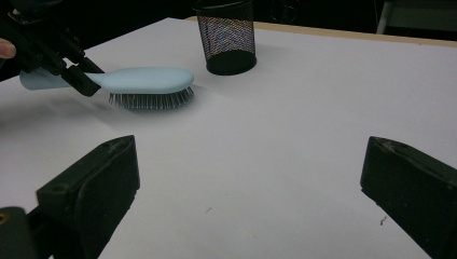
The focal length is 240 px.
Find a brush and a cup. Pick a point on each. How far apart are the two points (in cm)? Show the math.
Brush: pixel (148, 87), depth ≈ 28.4 cm
Cup: pixel (224, 16), depth ≈ 30.2 cm
Gap across the image ≈ 13.3 cm
Depth gap = 30.2 - 28.4 = 1.8 cm
Straight-line distance = √(gap across the image² + depth gap²) = √(13.3² + 1.8²) = 13.4 cm
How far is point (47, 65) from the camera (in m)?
0.270
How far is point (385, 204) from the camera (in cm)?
8.1
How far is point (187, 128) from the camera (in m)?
0.273
